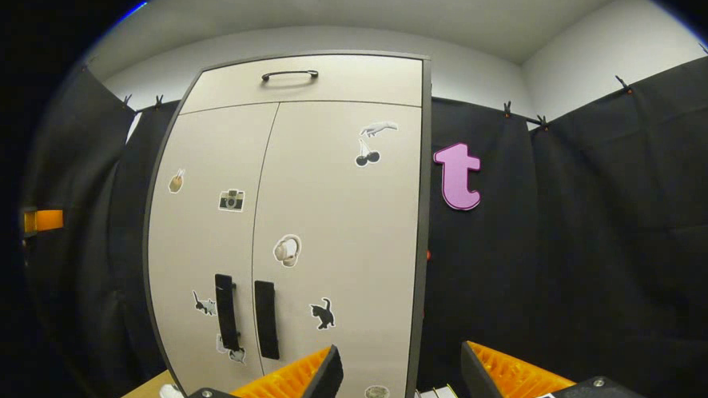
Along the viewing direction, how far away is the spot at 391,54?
It's about 0.441 metres away.
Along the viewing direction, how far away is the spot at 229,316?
It's about 0.280 metres away.
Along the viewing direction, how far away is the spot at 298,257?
It's about 0.340 metres away.
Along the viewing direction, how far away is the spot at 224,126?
It's about 0.392 metres away.
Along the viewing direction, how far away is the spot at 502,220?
It's about 0.837 metres away.
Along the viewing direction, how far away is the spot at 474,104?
It's about 1.107 metres away.
